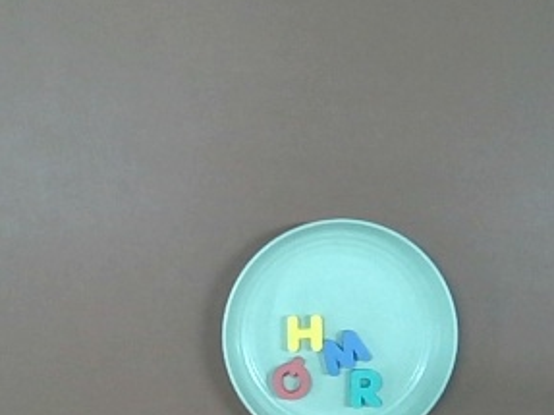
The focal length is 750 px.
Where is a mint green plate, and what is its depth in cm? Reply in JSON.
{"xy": [367, 273], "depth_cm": 65.1}
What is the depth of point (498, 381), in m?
0.66
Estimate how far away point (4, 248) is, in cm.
65.7
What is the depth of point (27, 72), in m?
0.65
